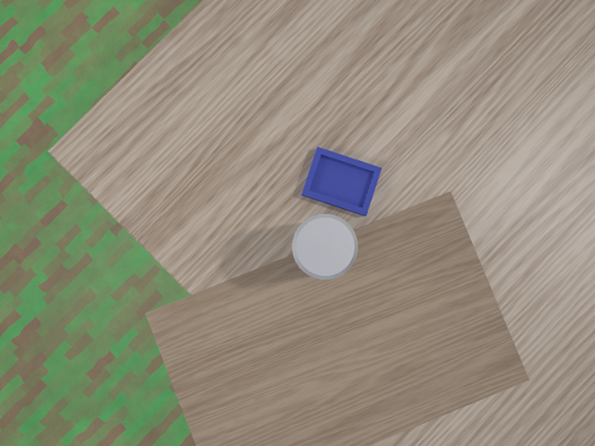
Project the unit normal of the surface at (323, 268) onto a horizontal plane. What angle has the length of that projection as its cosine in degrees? 90
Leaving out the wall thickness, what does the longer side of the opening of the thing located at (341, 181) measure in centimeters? 6.8
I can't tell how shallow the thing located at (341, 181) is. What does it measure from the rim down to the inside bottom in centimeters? 0.8
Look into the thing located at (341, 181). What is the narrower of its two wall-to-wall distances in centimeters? 4.7
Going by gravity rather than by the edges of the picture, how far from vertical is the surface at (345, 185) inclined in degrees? 90
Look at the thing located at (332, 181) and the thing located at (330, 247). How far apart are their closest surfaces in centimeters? 2.0
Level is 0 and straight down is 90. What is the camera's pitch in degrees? 87
